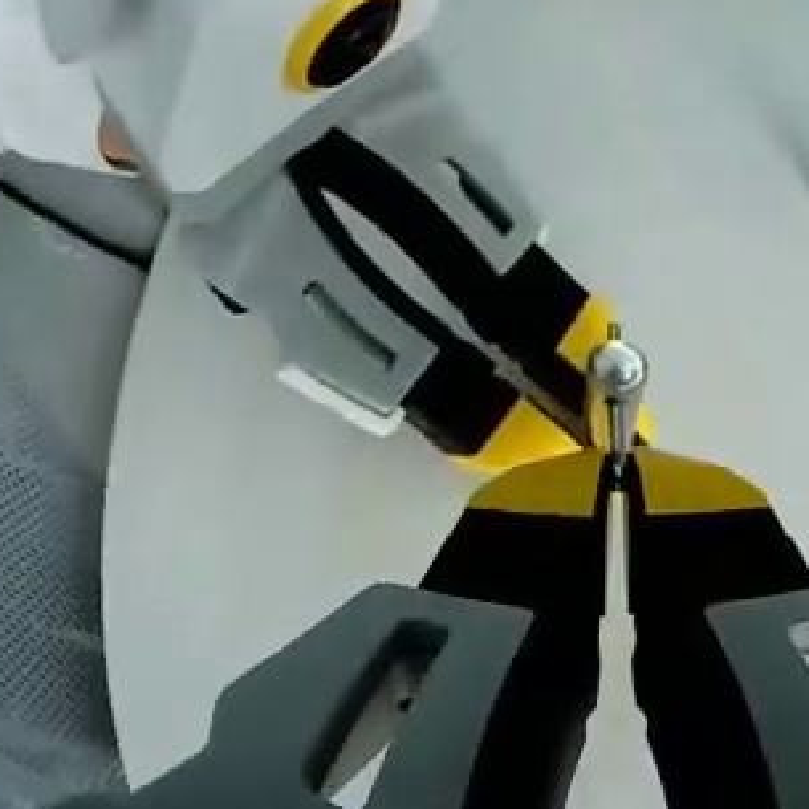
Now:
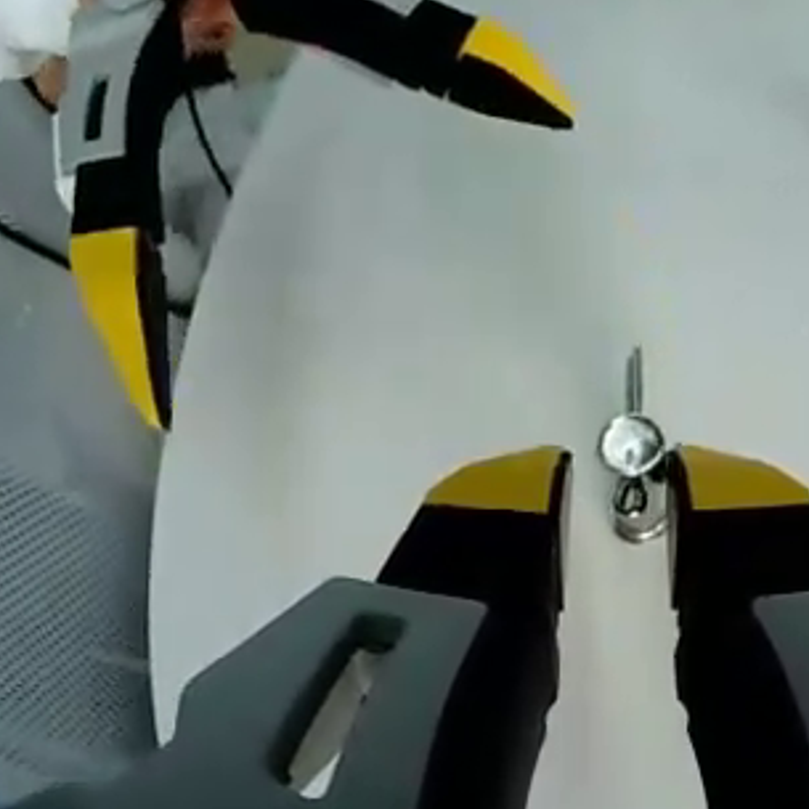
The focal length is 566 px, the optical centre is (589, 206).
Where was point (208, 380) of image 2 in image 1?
[166, 334]
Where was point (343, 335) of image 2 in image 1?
hidden
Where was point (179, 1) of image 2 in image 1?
moved
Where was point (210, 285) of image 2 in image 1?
[169, 241]
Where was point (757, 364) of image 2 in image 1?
[708, 329]
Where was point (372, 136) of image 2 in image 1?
hidden
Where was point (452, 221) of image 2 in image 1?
hidden
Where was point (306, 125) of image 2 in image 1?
hidden
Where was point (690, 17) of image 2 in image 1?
[649, 11]
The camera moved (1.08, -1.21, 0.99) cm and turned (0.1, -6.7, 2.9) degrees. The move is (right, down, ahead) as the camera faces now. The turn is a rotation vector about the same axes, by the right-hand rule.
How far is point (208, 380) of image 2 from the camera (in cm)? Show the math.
Match in image 1: (166, 334)
Lens distortion: too large to triangulate
Depth ≈ 19.1 cm
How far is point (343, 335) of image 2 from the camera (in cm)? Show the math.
Match in image 1: hidden, so can't triangulate
Depth ≈ 20.5 cm
